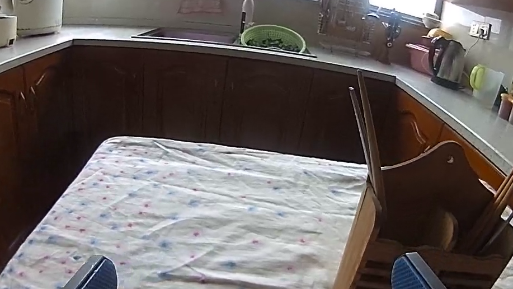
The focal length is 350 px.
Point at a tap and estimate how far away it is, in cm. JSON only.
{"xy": [247, 5], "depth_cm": 162.7}
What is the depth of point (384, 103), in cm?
137.1
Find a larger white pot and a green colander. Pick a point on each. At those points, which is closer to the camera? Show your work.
Larger white pot: pixel (39, 4), depth ≈ 126.2 cm
Green colander: pixel (272, 38), depth ≈ 163.9 cm
Comparison: 126.2 < 163.9
Closer to the camera: larger white pot
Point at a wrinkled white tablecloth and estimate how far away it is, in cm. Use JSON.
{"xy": [178, 239], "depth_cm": 38.8}
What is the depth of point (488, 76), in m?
1.134
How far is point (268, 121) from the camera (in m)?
1.453
